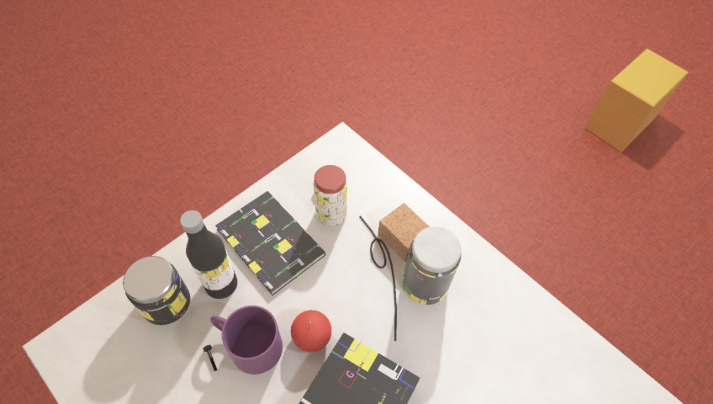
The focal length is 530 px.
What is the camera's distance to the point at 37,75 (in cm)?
218.6

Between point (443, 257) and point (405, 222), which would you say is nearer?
point (443, 257)

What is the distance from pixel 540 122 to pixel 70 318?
1.78 meters

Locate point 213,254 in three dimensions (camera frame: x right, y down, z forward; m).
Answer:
(-0.226, 0.083, 0.837)

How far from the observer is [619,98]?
1.90m

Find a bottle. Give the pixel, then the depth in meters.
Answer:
(208, 257), 0.835 meters

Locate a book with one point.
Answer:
(270,241)

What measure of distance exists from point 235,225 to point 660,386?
79.9 centimetres

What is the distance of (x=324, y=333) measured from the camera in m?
0.87

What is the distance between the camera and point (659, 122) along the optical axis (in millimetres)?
2123

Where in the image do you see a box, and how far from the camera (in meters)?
(400, 229), 0.981 meters

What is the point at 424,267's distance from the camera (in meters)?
0.85

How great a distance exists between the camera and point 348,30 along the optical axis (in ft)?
7.80

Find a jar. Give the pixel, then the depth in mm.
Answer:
(330, 195), 950 mm

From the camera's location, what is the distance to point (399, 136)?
6.736 feet

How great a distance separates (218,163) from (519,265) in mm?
1127

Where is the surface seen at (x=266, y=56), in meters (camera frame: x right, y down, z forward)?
(-0.387, -0.620, 2.275)

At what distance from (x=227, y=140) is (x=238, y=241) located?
1.10 m

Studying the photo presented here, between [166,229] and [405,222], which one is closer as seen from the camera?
[405,222]

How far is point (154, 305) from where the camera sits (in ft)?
2.80
